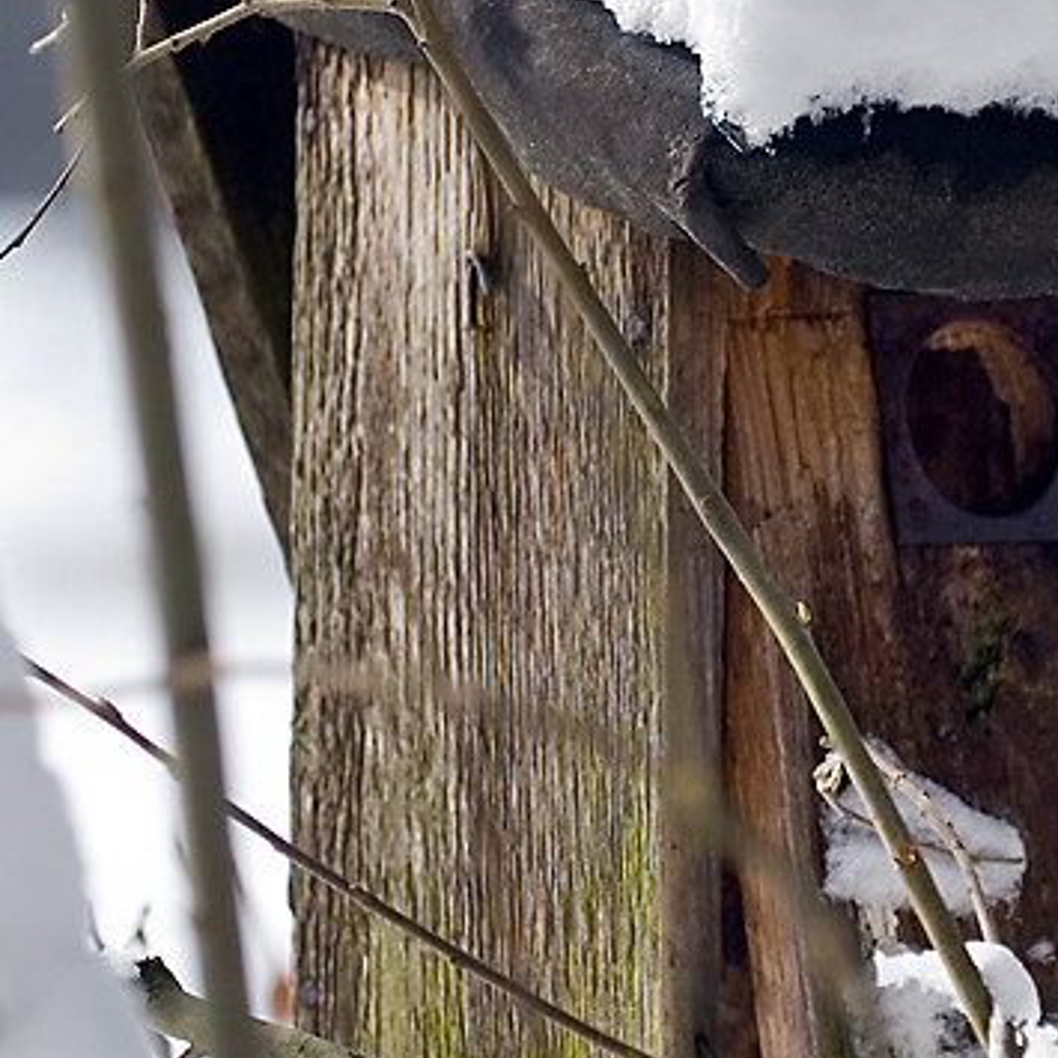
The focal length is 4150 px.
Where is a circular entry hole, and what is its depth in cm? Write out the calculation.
Pixel: (982, 418)
Endpoints: (952, 320), (1014, 514)
Size in pixels = √((1014 − 952)² + (514 − 320)²) = 204 px
Physical size ≈ 5.2 cm
Depth = focal length × physical size ÷ size in pixels = 4150 × 5.2 ÷ 204 = 105.8 cm
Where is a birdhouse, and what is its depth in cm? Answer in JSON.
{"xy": [815, 344], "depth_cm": 100.8}
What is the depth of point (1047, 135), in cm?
93.9
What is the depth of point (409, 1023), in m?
1.07
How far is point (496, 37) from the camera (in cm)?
97.6
